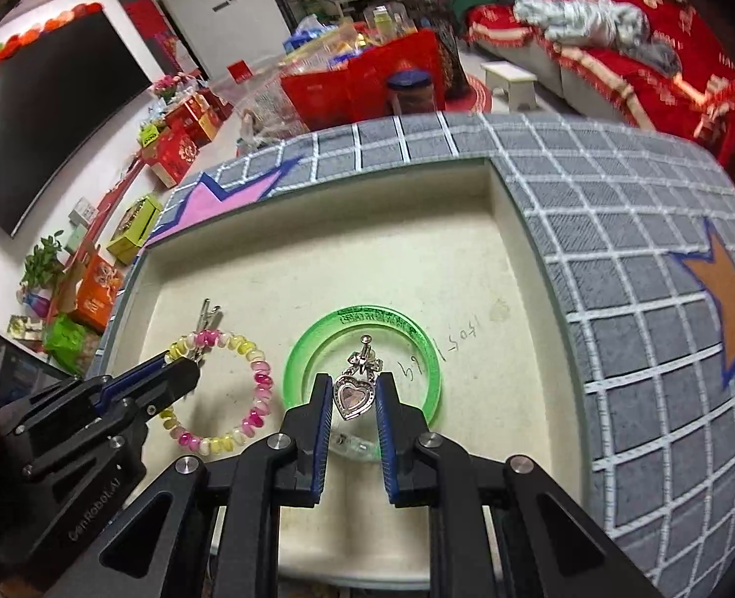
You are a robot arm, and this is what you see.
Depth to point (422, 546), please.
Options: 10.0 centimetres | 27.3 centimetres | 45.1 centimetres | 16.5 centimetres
10.0 centimetres

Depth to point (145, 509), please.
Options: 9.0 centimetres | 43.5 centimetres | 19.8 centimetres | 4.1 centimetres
4.1 centimetres

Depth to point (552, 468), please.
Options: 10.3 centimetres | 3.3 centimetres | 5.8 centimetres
10.3 centimetres

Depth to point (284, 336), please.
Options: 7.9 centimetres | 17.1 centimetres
17.1 centimetres

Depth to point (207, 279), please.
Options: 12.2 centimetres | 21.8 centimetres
21.8 centimetres

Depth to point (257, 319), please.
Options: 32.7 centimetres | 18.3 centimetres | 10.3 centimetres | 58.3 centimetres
18.3 centimetres

